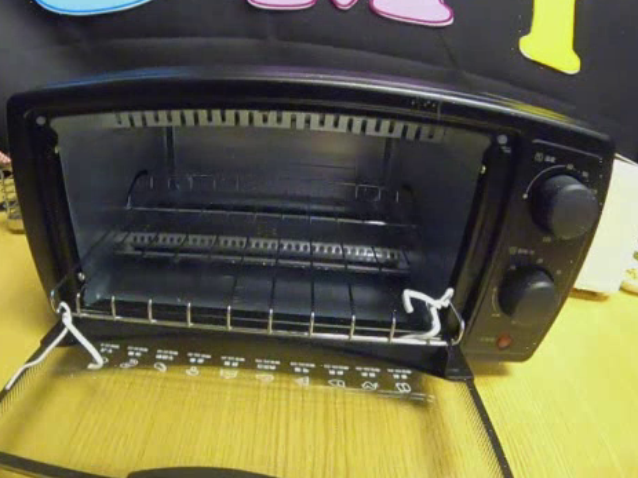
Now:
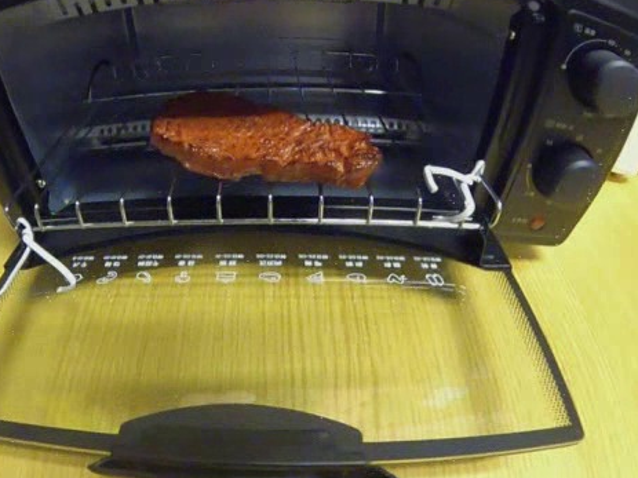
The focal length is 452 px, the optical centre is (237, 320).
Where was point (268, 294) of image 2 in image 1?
[261, 393]
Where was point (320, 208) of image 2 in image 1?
[311, 325]
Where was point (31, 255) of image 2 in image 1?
[67, 335]
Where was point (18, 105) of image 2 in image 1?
[75, 205]
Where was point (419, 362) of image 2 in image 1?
[387, 458]
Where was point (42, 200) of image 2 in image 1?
[81, 291]
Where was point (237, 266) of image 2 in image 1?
[238, 367]
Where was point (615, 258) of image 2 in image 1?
[584, 369]
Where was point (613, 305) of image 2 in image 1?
[576, 410]
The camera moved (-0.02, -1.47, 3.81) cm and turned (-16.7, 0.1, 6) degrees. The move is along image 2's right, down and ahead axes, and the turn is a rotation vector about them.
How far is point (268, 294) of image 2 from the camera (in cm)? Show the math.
Match in image 1: (261, 393)
Lens distortion: too large to triangulate
Depth ≈ 23.1 cm
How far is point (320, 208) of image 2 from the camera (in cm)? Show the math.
Match in image 1: (311, 325)
Lens distortion: too large to triangulate
Depth ≈ 20.9 cm
